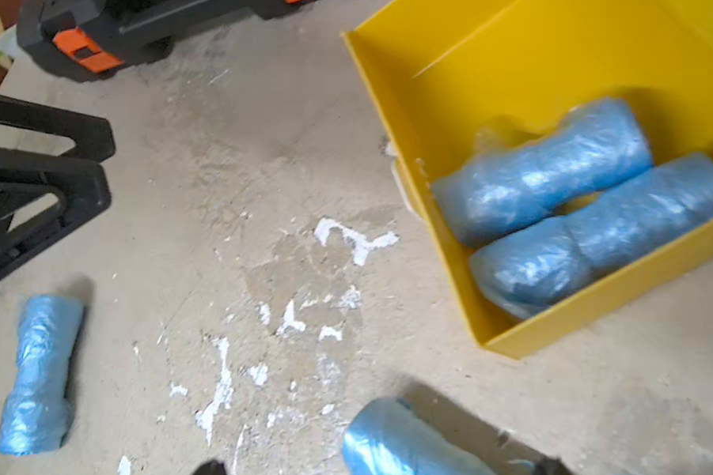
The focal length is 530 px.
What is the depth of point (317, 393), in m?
0.309
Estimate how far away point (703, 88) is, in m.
0.261
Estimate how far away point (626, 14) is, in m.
0.294
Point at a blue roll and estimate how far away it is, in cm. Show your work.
Location: (507, 190)
Edge pixels: (527, 143), (558, 207)
Size in pixels = sqrt((558 - 527)^2 + (207 - 143)^2) = 71 px
Real size: about 3.2 cm
Distance from the camera = focal length * real size / size in pixels = 530 * 3.2 / 71 = 23.9 cm
